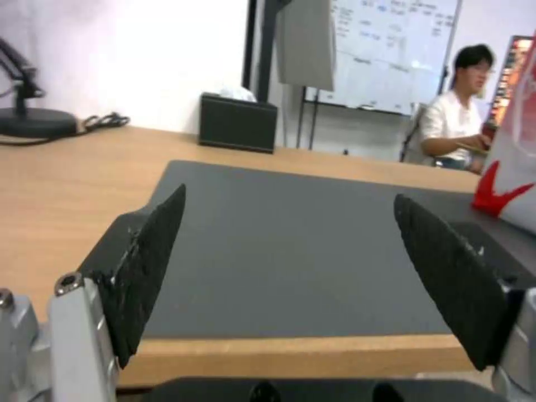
Question: What distance separates the black tissue box from the camera?
(A) 145 cm
(B) 71 cm
Answer: B

Question: What distance separates the bag from the camera?
(A) 90 cm
(B) 151 cm
(C) 53 cm
(D) 255 cm
Answer: C

Question: wondering how long the black tissue box is
(A) 42 cm
(B) 20 cm
(C) 9 cm
(D) 87 cm
Answer: B

